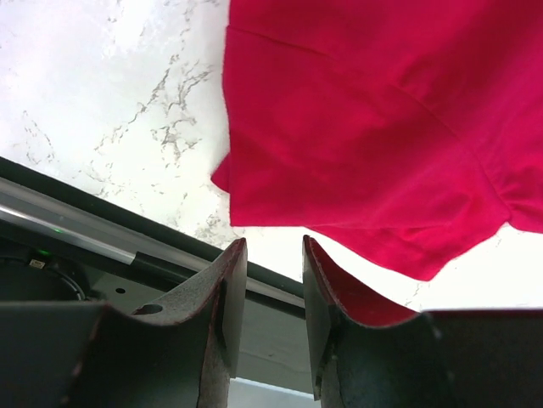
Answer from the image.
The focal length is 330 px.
[request] What depth would a depth sensor at the camera report for pixel (x=166, y=393)? No need to be exact.
[reply] about 5 centimetres
[request] Pixel (x=96, y=81) is it farther from camera than pixel (x=517, y=266)?
[reply] no
[request] am i right that pixel (x=359, y=173) is further from camera than pixel (x=327, y=75)
[reply] yes
[request] Relative to pixel (x=281, y=86), how far back does pixel (x=90, y=198) sit? No need to be exact.
[reply] about 4 centimetres
